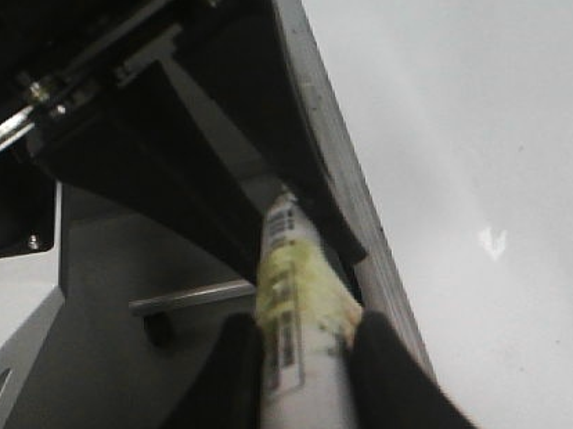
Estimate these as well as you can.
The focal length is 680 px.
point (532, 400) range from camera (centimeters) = 25.3
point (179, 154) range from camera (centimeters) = 15.5
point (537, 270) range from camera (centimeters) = 26.7
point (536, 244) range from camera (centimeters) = 27.1
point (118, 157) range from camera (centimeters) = 14.2
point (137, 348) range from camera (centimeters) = 131.1
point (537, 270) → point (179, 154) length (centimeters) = 17.1
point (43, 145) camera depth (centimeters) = 13.8
